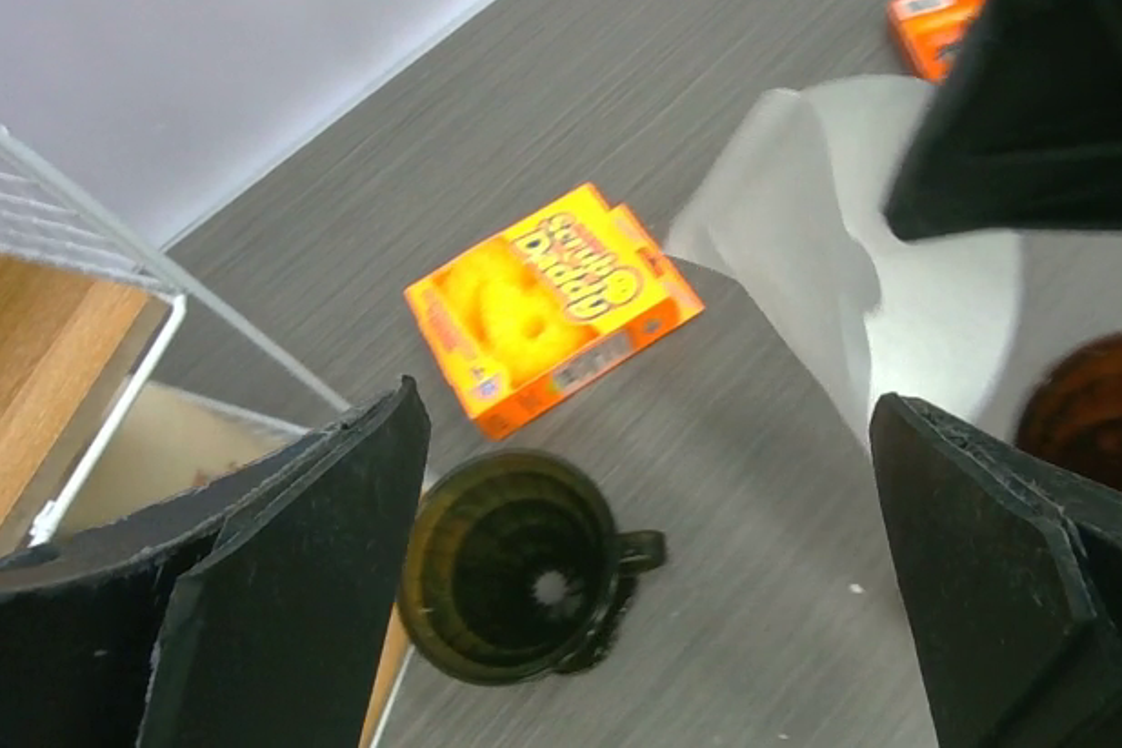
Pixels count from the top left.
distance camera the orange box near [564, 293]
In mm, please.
469
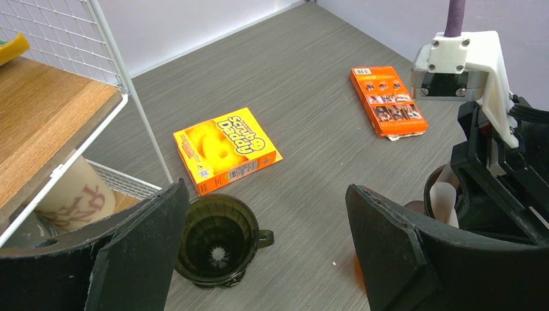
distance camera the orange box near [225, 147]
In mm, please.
442
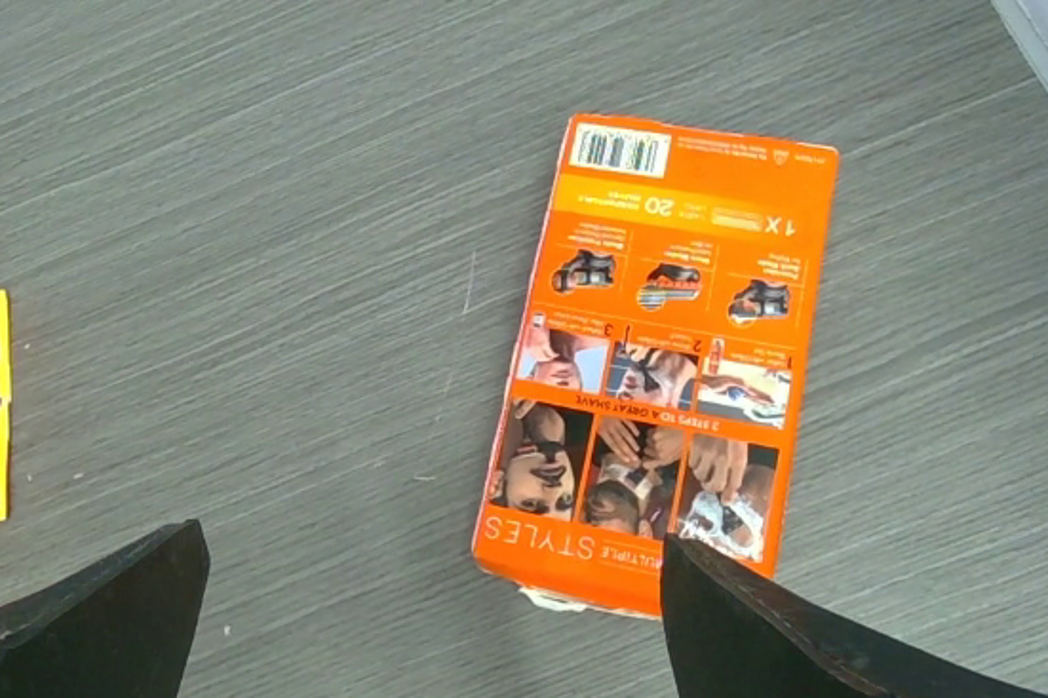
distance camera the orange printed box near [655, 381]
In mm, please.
291
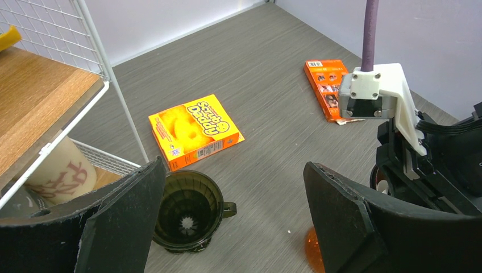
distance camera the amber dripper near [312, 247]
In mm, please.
386
